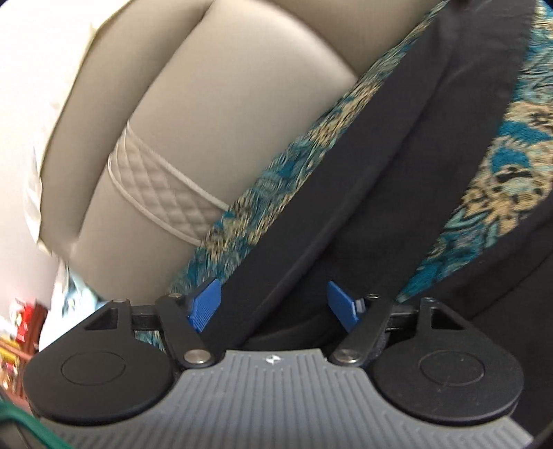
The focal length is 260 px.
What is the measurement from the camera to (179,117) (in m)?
0.337

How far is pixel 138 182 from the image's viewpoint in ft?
1.208

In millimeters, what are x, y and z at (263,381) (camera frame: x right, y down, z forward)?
(-3, 35, 49)

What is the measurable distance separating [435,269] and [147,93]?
435 millimetres

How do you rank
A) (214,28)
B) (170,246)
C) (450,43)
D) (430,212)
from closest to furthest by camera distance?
(430,212)
(450,43)
(214,28)
(170,246)

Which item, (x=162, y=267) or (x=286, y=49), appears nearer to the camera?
(x=286, y=49)

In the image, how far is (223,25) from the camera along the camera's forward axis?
0.299m

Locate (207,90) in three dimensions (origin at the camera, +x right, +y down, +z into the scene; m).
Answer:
(-0.098, -0.188, 0.326)

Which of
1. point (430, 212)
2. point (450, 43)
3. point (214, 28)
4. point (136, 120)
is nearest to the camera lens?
point (430, 212)

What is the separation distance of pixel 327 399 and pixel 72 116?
53.7cm

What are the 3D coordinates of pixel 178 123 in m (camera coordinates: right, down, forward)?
(-0.143, -0.144, 0.340)

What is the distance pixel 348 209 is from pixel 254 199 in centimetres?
19.3

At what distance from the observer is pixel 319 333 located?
13.4 cm

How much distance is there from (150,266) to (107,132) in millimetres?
262

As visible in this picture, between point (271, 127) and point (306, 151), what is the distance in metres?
0.092

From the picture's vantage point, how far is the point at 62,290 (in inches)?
22.51

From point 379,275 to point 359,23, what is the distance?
369 mm

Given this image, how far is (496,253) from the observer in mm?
82

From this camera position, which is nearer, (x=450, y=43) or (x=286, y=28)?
(x=450, y=43)

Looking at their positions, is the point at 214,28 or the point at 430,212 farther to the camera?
the point at 214,28

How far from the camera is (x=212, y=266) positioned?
1.112 feet

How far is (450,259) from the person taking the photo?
109 millimetres

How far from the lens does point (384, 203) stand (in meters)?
0.157
